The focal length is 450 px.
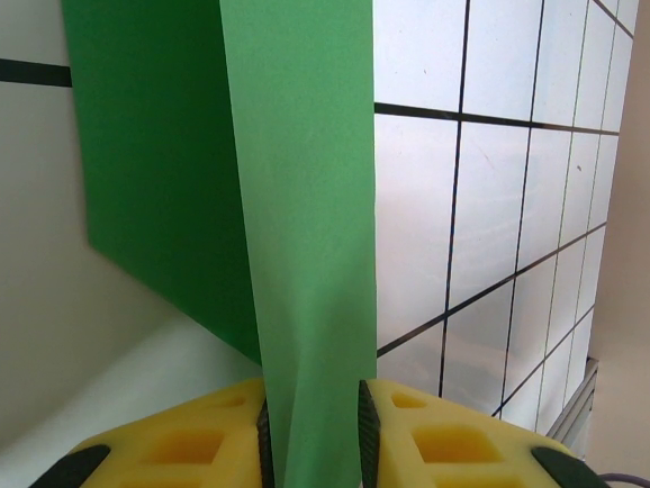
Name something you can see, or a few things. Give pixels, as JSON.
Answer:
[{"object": "sheet", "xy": [299, 189]}]

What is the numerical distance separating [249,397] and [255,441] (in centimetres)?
1.2

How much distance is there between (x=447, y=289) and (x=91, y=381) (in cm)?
17.5

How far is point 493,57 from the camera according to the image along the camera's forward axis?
229 millimetres

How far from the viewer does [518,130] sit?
0.271 meters

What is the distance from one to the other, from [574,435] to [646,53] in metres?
0.471

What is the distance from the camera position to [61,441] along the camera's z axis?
0.320ft

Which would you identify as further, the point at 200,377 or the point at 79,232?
the point at 200,377

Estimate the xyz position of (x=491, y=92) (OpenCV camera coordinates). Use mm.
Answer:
(88, -80, 234)

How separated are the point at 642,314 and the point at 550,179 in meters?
0.376

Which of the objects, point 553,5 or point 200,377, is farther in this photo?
point 553,5

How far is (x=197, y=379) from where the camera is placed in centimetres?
12.3

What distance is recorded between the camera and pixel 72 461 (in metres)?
0.060

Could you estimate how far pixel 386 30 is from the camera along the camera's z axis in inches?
6.29

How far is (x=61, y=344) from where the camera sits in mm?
94

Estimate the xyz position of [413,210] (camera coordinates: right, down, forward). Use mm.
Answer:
(38, -14, 194)

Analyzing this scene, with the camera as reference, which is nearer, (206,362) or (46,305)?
(46,305)

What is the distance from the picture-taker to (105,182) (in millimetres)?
89
